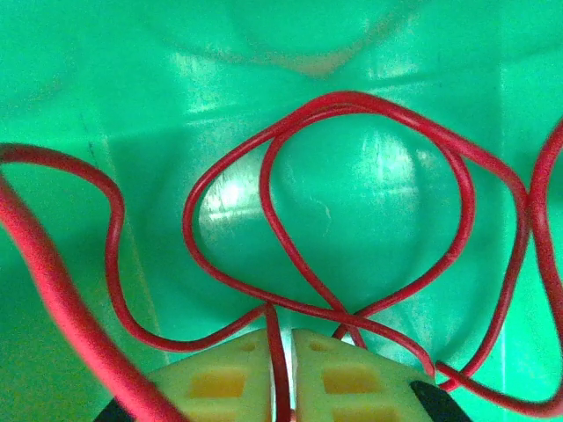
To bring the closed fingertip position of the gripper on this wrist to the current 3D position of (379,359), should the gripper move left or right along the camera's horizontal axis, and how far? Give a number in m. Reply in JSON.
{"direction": "right", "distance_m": 0.020}

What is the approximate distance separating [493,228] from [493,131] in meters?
0.02

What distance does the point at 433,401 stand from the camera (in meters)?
0.06

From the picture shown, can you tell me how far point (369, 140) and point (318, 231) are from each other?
0.088ft

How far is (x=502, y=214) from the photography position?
8.7 cm

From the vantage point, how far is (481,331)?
0.10 m

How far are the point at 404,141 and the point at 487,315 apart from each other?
0.05 metres

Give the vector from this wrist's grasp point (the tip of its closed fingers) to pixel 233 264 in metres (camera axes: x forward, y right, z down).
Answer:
(0.005, -0.014, -0.021)

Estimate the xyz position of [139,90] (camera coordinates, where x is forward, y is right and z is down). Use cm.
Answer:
(8.9, -3.7, -3.2)

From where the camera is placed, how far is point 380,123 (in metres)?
0.08

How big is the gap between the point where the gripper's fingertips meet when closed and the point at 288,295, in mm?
13

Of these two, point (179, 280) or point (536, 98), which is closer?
point (536, 98)

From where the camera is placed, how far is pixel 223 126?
0.09 metres

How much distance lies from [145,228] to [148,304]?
0.02 metres

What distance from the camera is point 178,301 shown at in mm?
103

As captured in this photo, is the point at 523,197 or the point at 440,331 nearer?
the point at 523,197

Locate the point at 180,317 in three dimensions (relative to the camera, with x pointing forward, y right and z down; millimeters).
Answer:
(104, -31, 31)

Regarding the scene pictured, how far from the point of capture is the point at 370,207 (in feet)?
0.29

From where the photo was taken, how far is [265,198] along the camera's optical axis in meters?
0.09

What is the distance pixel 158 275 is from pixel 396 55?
3.39 inches

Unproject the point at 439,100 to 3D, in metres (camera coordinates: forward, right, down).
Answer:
(0.081, 0.037, -0.027)

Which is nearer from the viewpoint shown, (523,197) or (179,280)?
(523,197)

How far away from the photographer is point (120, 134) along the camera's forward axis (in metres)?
0.09

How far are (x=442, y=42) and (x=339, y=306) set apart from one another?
70 millimetres
